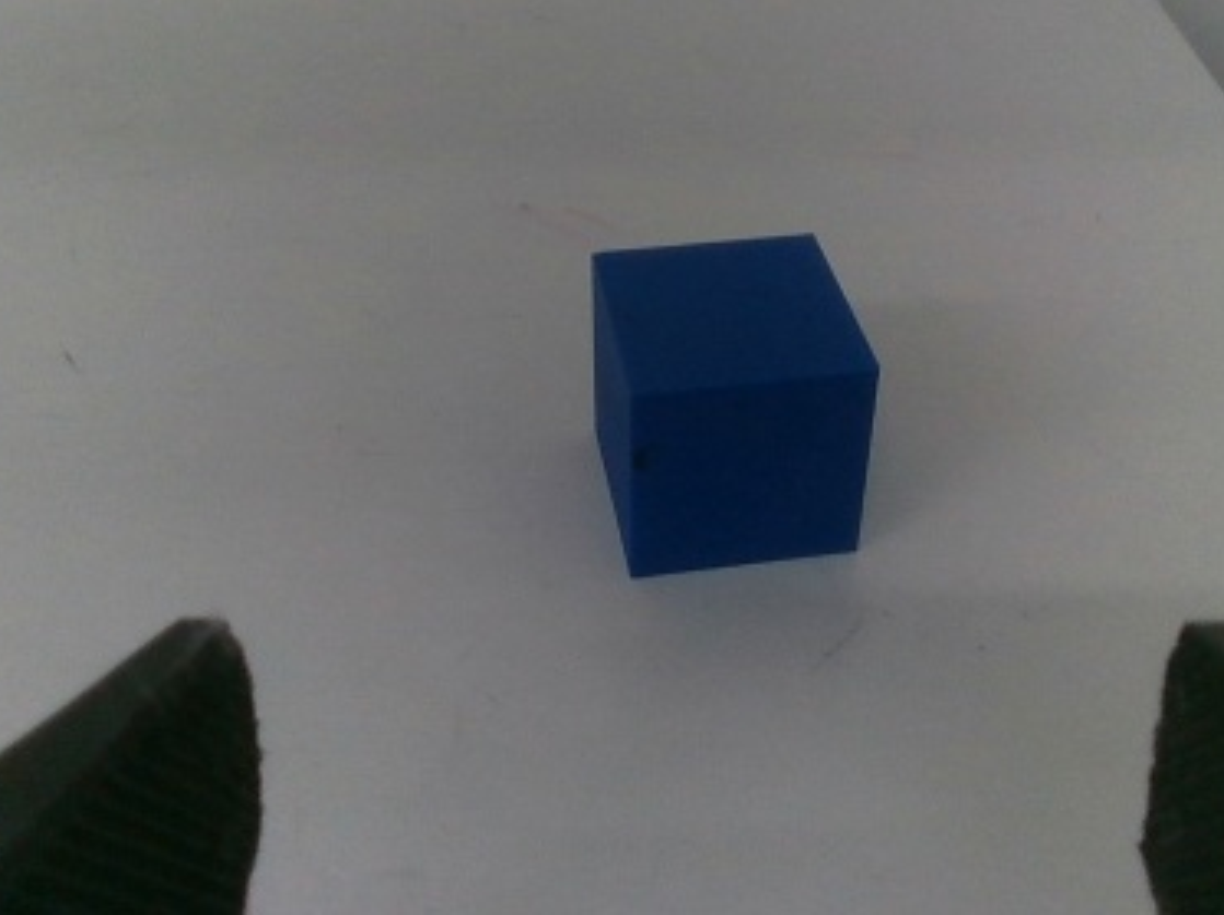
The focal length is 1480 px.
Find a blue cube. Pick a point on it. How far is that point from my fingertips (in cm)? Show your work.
Where the fingertips would meet: pixel (703, 732), depth ≈ 11.9 cm
Blue cube: pixel (739, 372), depth ≈ 28.7 cm
Ahead = object depth - fingertip depth = 28.7 - 11.9 = 16.8 cm
Right of the fingertips ≈ 1.8 cm
Down from the fingertips ≈ -2.4 cm
Distance = √(ahead² + right² + down²) = √(16.8² + 1.8² + (-2.4)²) = 17.1 cm
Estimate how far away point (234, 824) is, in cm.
11.2
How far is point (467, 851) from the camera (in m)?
0.26
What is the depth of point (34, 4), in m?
0.56
